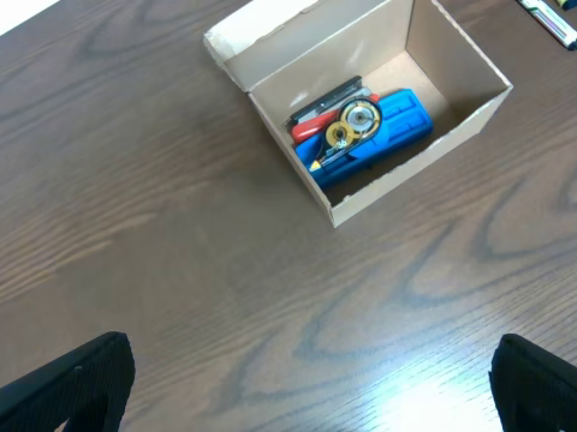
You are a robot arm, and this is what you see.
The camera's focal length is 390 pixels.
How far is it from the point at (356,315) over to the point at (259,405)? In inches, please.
5.4in
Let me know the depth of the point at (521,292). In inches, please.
14.9in
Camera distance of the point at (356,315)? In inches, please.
15.9in
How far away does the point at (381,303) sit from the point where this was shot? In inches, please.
15.8in
